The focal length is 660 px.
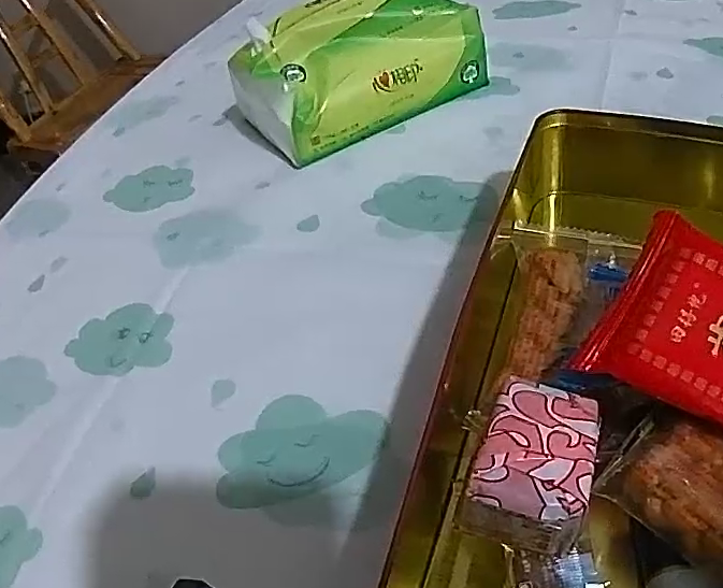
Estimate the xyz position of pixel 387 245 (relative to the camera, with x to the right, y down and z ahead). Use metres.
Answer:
(0.012, -0.022, 0.307)

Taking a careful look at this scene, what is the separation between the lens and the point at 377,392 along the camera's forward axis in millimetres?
248

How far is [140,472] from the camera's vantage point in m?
0.25

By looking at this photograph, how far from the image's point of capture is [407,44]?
0.36 m

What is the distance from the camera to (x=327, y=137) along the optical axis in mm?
361

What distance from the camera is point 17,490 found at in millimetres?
254

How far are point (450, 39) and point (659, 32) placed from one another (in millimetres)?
183

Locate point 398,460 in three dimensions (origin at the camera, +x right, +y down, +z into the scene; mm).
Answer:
(12, 58, 225)

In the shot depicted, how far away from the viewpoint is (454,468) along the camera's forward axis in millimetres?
188

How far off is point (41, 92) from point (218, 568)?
1501 millimetres

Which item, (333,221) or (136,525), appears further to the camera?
(333,221)

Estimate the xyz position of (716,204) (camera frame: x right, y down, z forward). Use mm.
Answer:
(159, -46, 270)

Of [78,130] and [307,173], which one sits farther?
[78,130]

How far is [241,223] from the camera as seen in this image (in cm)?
34.5

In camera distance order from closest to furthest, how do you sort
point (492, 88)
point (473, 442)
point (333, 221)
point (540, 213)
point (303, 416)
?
point (473, 442)
point (303, 416)
point (540, 213)
point (333, 221)
point (492, 88)

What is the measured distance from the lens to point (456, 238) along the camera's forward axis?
30.1 centimetres

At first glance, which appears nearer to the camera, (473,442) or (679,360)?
(679,360)

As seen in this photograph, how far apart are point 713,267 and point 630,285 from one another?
0.03 m

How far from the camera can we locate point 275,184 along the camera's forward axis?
365 millimetres

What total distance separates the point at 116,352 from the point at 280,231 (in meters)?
0.10

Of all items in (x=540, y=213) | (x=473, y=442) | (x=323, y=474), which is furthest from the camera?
(x=540, y=213)

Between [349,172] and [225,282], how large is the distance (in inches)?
3.68

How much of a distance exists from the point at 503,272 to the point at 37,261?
28.9 cm
